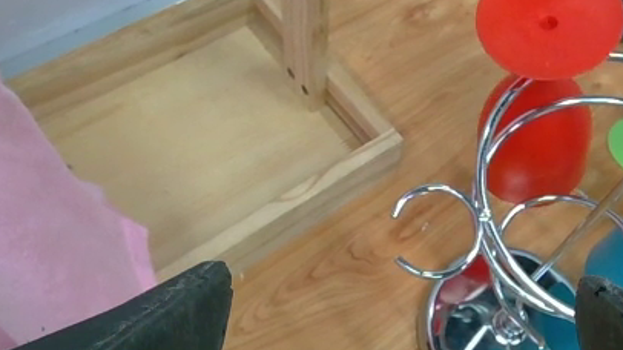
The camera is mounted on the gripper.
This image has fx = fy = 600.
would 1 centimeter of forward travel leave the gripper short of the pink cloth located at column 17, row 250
Yes.
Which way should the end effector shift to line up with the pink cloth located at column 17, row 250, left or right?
Pretty sure it's left.
